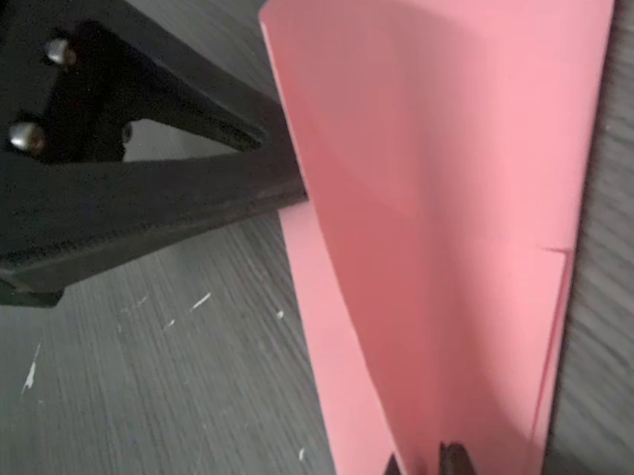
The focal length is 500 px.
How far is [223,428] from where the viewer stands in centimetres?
15.6

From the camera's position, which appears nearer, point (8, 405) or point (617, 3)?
point (617, 3)

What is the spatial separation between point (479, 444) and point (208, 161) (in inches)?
3.53

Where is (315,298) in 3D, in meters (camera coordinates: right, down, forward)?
(0.001, 0.015, 0.140)

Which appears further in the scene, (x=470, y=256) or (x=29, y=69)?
(x=29, y=69)

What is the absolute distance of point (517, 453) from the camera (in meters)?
0.090

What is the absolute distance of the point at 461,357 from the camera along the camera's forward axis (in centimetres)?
10.3

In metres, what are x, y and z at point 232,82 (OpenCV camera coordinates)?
(-0.022, -0.040, 0.142)

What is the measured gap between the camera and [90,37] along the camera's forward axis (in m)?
0.138

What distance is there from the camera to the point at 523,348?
93 mm

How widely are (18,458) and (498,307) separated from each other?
0.743 feet

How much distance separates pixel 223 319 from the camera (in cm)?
17.1

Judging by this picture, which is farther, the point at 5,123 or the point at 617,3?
the point at 5,123

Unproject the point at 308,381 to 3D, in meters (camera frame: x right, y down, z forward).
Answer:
(-0.001, 0.034, 0.136)

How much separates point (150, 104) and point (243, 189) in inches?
1.63

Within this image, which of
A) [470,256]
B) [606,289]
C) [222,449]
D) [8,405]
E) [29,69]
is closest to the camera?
[606,289]

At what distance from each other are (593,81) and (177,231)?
10.7cm

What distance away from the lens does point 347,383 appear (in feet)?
0.409

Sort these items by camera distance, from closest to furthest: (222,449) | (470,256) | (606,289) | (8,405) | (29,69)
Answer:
(606,289)
(470,256)
(29,69)
(222,449)
(8,405)

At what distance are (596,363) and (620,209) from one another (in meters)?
0.027

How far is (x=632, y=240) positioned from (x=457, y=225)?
3.8cm

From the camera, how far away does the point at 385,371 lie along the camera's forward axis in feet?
0.361

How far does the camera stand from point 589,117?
0.093 metres
